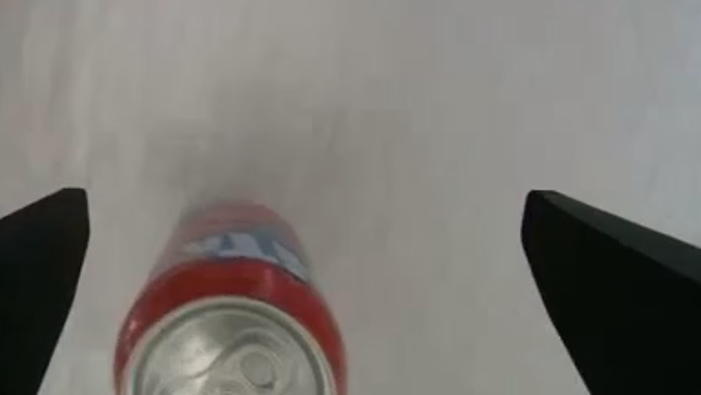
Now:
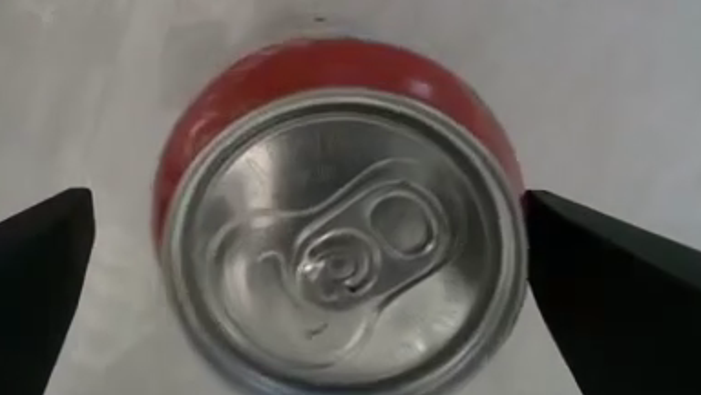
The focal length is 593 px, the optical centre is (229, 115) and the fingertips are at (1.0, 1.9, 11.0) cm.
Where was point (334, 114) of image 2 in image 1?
[215, 310]
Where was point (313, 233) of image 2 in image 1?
[208, 384]
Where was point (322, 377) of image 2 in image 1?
out of view
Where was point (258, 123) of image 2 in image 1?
[169, 323]
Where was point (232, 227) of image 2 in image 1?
[162, 388]
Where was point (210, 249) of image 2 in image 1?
out of view
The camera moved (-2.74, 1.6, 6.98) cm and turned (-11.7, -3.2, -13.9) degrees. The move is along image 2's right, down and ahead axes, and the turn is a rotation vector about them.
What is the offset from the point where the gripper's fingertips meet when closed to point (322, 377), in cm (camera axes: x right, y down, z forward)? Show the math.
Same point in image 1: out of view, so can't triangulate
Depth: about 10.3 cm
Right of the camera = (x - centre x) * depth / focal length = (322 - 229) * 10.3 / 593 = 1.6 cm
Down from the camera = (y - centre y) * depth / focal length = (377 - 115) * 10.3 / 593 = 4.6 cm
From the fingertips = (right, down, depth) - fingertips = (1.6, 4.6, 10.3) - (1.0, 1.9, 11.0) = (0.6, 2.7, -0.7) cm
Is that point where the fingertips would close? no
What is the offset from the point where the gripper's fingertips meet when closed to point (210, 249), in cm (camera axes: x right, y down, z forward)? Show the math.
Same point in image 1: out of view, so can't triangulate
Depth: about 10.2 cm
Right of the camera = (x - centre x) * depth / focal length = (210 - 229) * 10.2 / 593 = -0.3 cm
Down from the camera = (y - centre y) * depth / focal length = (249 - 115) * 10.2 / 593 = 2.3 cm
From the fingertips = (right, down, depth) - fingertips = (-0.3, 2.3, 10.2) - (1.0, 1.9, 11.0) = (-1.3, 0.4, -0.8) cm
Is that point where the fingertips would close? yes
